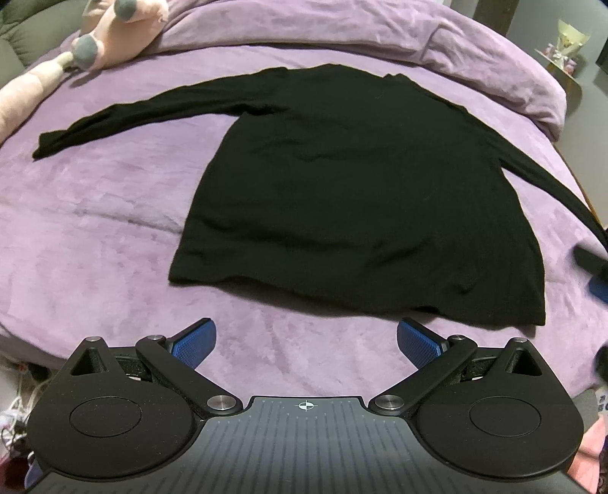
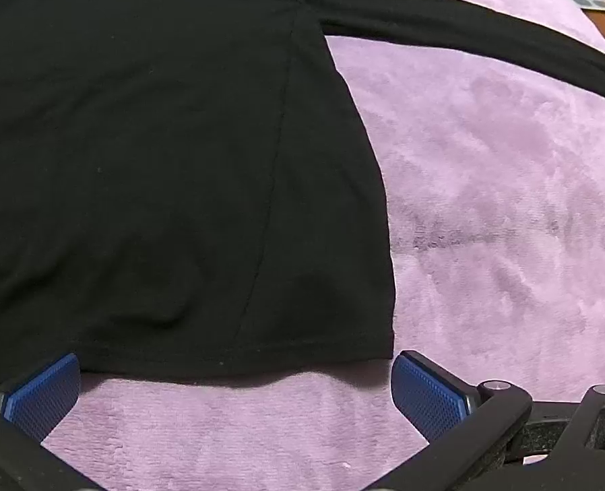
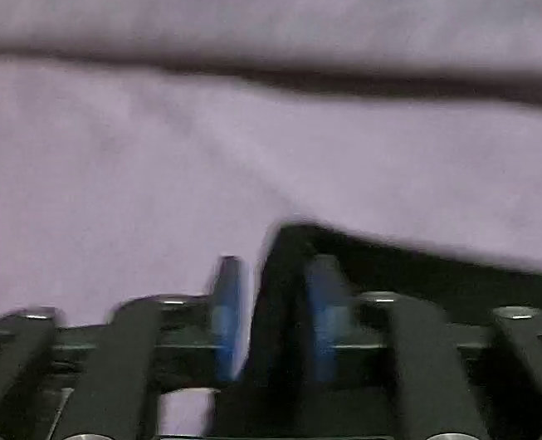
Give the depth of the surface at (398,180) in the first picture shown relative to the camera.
Roughly 32.6 cm.
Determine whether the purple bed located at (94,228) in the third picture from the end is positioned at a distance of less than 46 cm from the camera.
Yes.
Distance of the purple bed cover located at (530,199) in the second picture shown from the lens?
Roughly 38.7 cm.
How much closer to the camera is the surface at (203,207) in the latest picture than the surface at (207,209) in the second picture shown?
7.1 cm.
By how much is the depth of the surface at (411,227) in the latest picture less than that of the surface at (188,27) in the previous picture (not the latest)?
15.7 cm.
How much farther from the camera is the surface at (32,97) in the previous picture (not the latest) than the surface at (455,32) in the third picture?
6.0 cm.
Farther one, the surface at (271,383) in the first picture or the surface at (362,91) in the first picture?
The surface at (362,91) in the first picture.
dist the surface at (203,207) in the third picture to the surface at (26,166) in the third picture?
Roughly 9.8 cm.
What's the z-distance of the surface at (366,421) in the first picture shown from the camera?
Roughly 5.5 cm.
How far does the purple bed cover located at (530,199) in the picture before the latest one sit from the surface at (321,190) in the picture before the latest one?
Roughly 17.6 cm.
